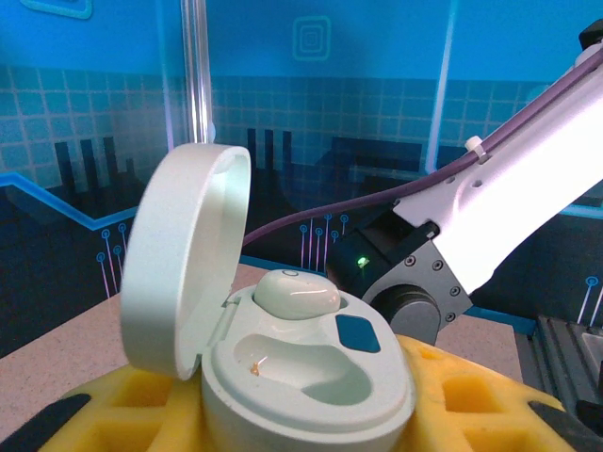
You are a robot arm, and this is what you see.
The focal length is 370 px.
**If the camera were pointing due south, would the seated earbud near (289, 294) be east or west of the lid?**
West

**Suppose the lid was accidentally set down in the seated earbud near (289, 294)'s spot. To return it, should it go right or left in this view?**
Left

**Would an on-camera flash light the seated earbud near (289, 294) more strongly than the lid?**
No

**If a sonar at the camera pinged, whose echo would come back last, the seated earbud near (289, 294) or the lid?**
The seated earbud

